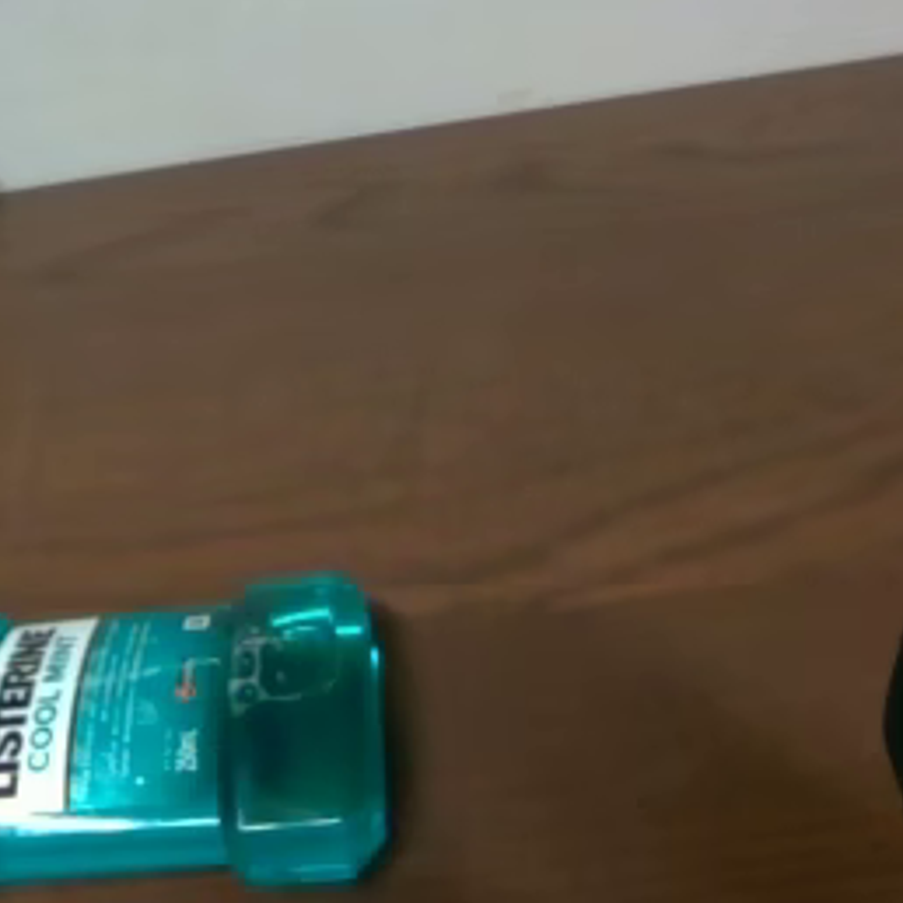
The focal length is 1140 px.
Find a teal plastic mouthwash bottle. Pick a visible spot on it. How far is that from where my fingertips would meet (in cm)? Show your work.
Where the fingertips would meet: at (289, 730), depth ≈ 9.5 cm
Teal plastic mouthwash bottle: at (148, 740), depth ≈ 25.1 cm
Forward = object depth - fingertip depth = 25.1 - 9.5 = 15.6 cm
Right of the fingertips ≈ -3.1 cm
Down from the fingertips ≈ 6.0 cm
Straight-line distance = sqrt(forward^2 + right^2 + down^2) = sqrt(15.6^2 + (-3.1)^2 + 6.0^2) = 17.0 cm
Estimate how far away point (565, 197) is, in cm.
51.1
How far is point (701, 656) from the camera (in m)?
0.29
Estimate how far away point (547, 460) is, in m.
0.36
